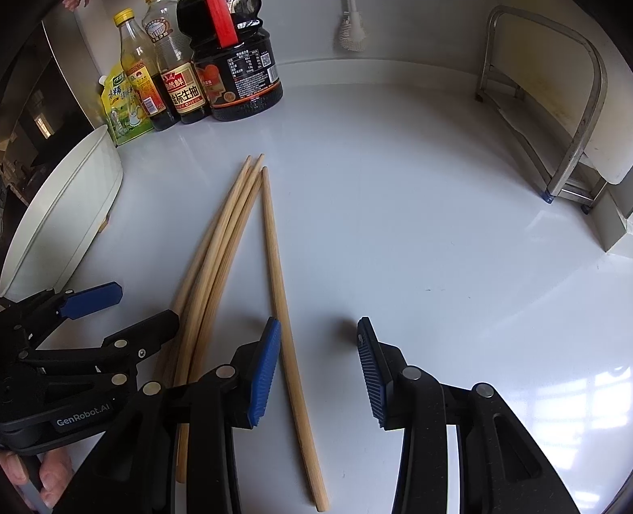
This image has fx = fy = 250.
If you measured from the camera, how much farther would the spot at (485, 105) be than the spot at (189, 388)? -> 17.7 centimeters
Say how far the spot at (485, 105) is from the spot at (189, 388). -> 43.4 centimeters
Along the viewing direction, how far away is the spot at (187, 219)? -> 18.8 centimeters
